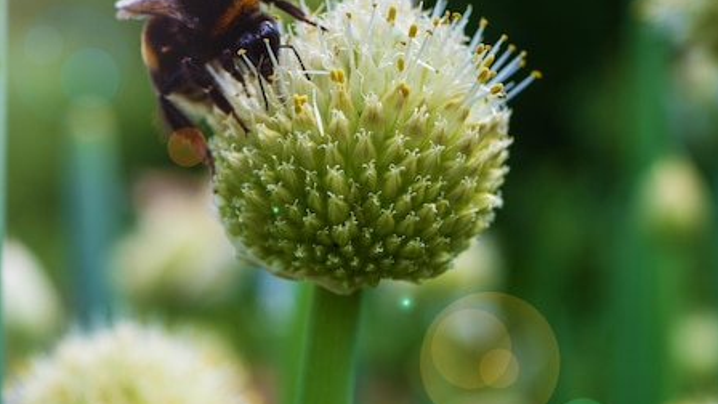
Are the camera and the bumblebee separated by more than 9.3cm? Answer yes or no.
yes

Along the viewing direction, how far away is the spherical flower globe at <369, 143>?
19.1cm

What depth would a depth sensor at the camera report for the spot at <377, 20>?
19.9cm

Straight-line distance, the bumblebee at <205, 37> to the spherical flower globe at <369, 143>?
3.9cm

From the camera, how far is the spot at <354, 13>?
20.1cm

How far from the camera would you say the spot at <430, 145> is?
19.3cm

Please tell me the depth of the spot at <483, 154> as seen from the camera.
19.5cm

